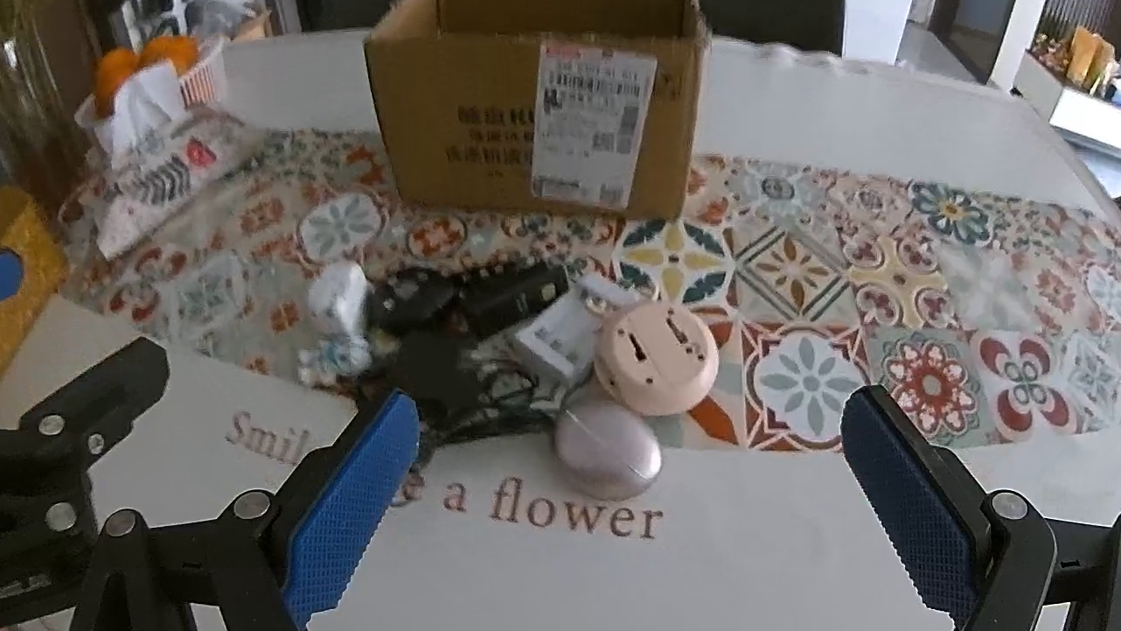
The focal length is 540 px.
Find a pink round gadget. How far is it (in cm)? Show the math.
Pixel: (657, 357)
Endpoints: (596, 348), (717, 369)
Apparent size = √((717 - 596)² + (369 - 348)²) = 123 px
Real size ≈ 7.0 cm
Distance from the camera = focal length · real size / apparent size = 540 · 7.0 / 123 = 30.7 cm
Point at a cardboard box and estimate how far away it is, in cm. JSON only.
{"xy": [473, 128], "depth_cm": 37.4}
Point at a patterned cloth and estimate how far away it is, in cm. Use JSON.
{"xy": [1003, 318], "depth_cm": 36.9}
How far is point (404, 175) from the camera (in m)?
0.409
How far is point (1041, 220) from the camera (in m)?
0.469
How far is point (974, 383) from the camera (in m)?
0.324
